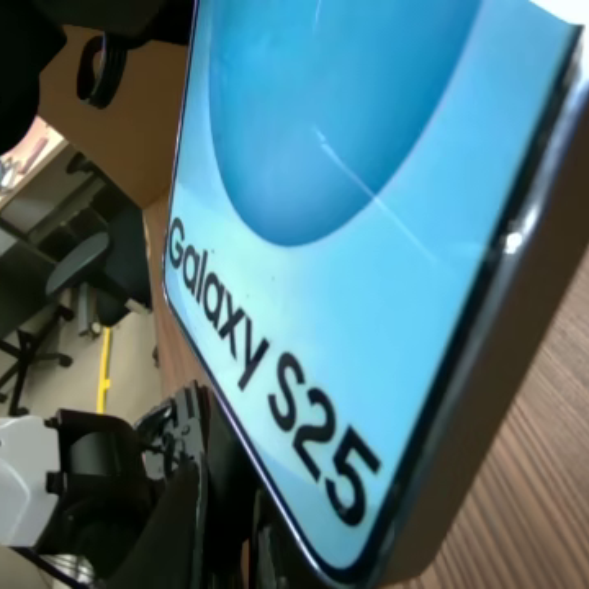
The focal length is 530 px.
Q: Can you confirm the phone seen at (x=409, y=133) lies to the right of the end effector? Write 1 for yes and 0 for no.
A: 1
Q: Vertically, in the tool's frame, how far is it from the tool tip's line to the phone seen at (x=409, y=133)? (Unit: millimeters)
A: Should be 65 mm up.
